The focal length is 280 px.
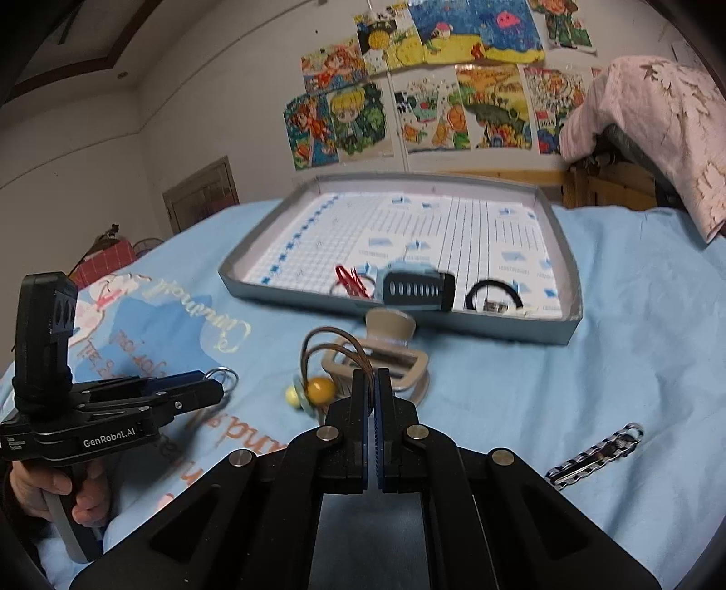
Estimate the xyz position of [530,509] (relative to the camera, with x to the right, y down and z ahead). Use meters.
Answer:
(0.042, 0.051, 0.047)

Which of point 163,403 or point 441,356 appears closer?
point 163,403

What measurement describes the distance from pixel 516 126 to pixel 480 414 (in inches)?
44.06

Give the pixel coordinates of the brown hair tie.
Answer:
(321,391)

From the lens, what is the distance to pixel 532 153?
32.23 inches

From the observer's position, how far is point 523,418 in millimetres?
129

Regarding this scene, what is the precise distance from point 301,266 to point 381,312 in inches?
6.20

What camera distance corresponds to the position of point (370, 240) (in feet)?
1.030

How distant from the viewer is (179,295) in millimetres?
281

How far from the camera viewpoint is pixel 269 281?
30.2 cm

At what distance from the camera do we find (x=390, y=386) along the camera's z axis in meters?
0.106

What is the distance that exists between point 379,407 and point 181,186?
2.255m

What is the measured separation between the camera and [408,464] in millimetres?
68

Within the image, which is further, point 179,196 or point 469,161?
point 179,196

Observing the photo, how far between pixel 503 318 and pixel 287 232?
0.294m

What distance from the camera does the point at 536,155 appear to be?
81.7 cm

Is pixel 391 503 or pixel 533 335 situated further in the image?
pixel 533 335

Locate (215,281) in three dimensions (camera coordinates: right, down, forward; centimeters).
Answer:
(-18.6, -3.1, 31.1)
